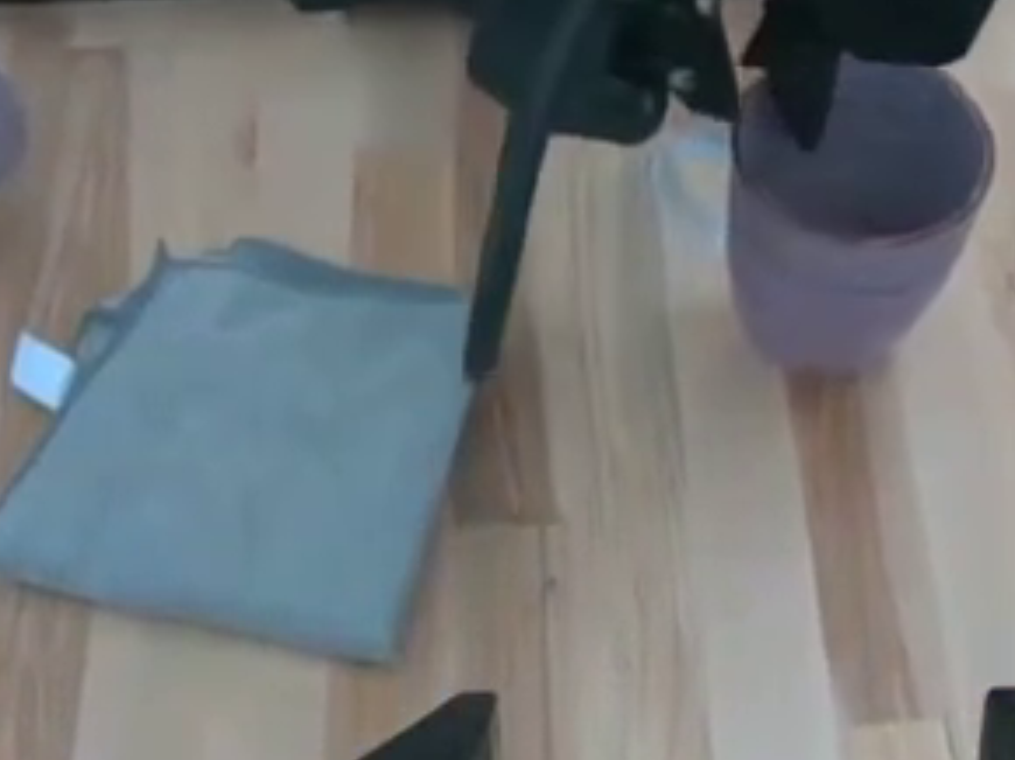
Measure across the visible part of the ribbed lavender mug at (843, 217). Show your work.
True span: about 7.7 cm
Edge pixels: (729, 207), (966, 228)
Span in pixels = sqrt((966 - 729)^2 + (228 - 207)^2) = 238 px
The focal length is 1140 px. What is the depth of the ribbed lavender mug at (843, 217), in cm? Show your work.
Distance from the camera = focal length * true span / span in pixels = 1140 * 7.7 / 238 = 36.9 cm
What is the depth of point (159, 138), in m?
0.50
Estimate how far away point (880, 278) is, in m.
0.37
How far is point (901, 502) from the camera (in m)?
0.43
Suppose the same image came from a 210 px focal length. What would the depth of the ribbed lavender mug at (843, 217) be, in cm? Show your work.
Distance from the camera = focal length * true span / span in pixels = 210 * 7.7 / 238 = 6.8 cm
